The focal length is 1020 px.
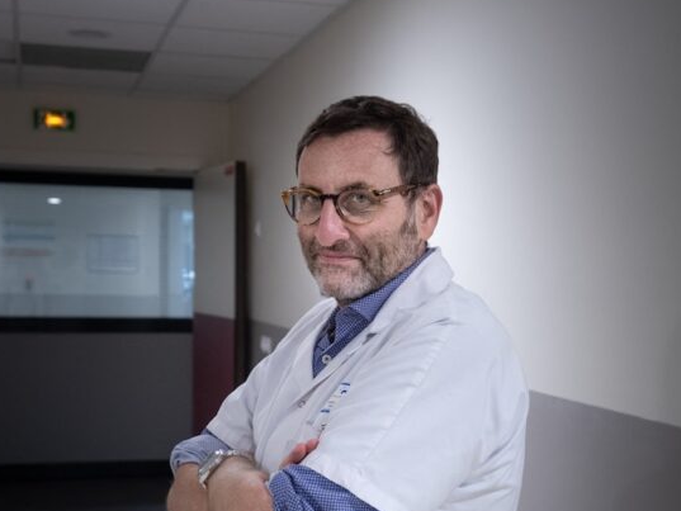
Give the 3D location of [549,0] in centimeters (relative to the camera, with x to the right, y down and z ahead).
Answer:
(52, -63, 255)

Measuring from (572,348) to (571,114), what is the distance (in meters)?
0.55

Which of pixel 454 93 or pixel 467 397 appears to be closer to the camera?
pixel 467 397

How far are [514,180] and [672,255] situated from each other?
2.39 ft

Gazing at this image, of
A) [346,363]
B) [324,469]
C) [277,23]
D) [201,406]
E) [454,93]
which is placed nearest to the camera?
[324,469]

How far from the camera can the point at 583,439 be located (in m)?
2.35

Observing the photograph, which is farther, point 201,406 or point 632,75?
point 201,406

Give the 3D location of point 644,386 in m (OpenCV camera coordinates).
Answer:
(0.63, 0.27, 2.11)

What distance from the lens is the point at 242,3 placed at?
13.7 ft

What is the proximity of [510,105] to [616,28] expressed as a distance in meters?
0.52

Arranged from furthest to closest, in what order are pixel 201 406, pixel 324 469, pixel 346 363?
pixel 201 406, pixel 346 363, pixel 324 469

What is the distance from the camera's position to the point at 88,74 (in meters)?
5.74

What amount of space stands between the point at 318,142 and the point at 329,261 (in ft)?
0.59

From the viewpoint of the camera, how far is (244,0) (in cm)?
414

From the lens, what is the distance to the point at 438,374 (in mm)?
1274

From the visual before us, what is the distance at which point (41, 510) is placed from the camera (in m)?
6.08

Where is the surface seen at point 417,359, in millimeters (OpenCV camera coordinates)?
(98, 131, 1290)

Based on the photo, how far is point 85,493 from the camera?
21.6 feet

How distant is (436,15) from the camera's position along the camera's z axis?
10.8 ft

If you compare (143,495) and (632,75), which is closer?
(632,75)

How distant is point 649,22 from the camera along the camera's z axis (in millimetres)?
2130

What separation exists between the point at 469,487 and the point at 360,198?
0.44 m

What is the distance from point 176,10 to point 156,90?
1916 mm
